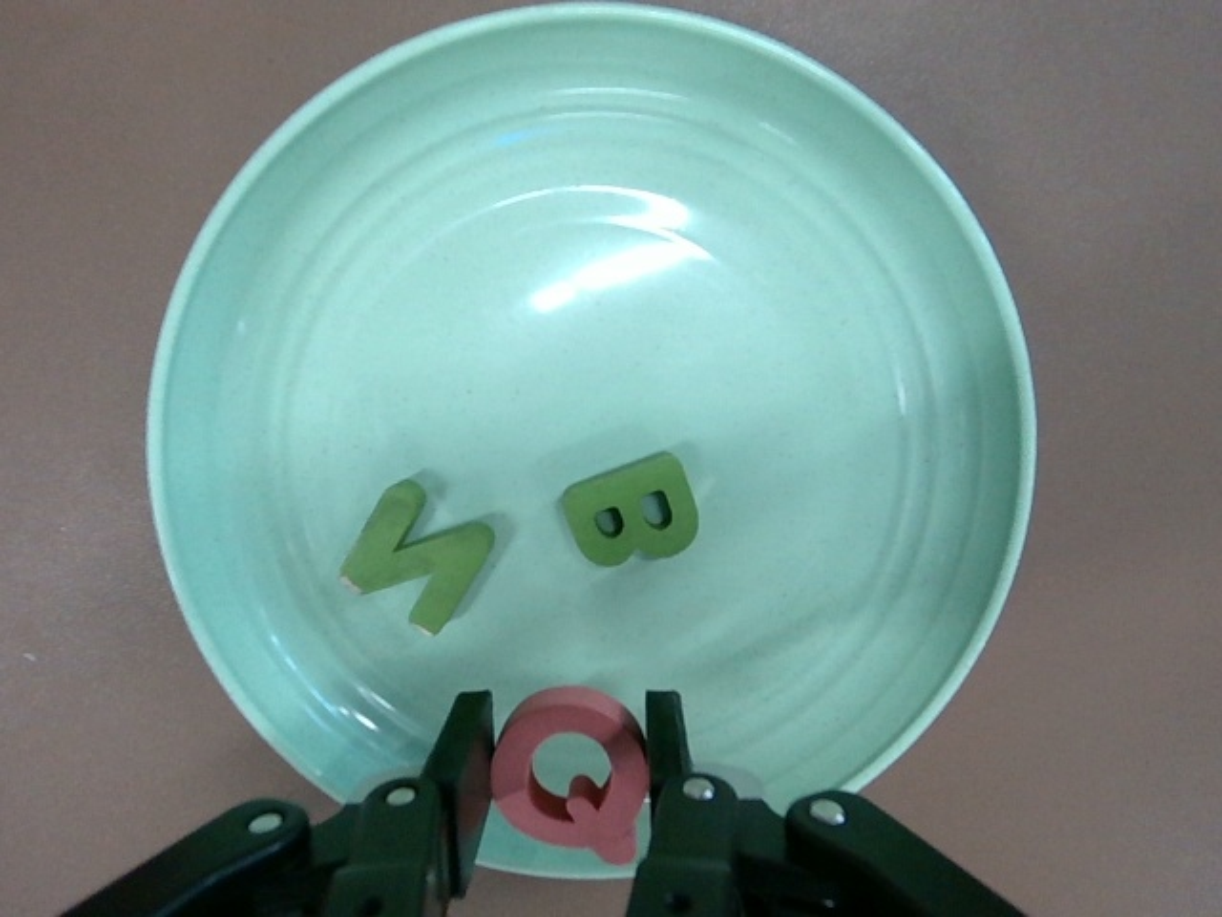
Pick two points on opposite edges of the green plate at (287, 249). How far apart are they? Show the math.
True size ≈ 19.3 cm
Edge pixels: (150, 397), (1034, 412)
Apparent size = √((1034 - 150)² + (412 - 397)²) = 884 px
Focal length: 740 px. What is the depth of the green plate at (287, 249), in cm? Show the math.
Distance = focal length × true size / apparent size = 740 × 19.3 / 884 = 16.2 cm
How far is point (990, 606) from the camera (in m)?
0.171
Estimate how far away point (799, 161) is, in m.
0.167
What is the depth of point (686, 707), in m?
0.197
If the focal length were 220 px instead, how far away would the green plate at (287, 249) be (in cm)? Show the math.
Distance = focal length × true size / apparent size = 220 × 19.3 / 884 = 4.8 cm
